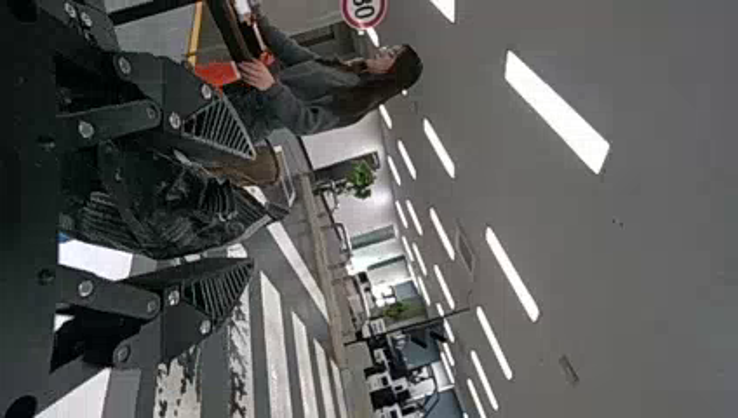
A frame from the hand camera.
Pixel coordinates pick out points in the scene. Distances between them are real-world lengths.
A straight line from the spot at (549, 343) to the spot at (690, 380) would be 2.04 metres long.
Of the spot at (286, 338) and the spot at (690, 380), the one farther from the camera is the spot at (286, 338).
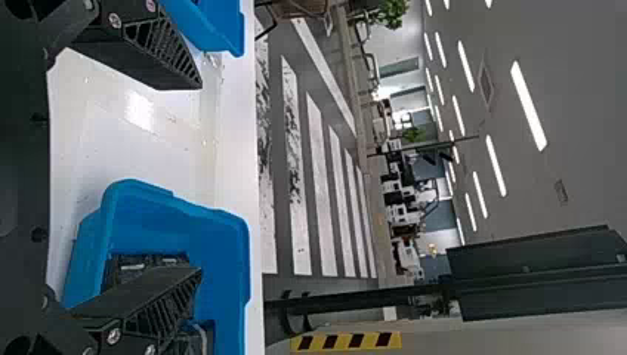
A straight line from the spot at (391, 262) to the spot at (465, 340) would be 5.20 metres long.
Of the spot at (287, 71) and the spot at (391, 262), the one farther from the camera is the spot at (391, 262).
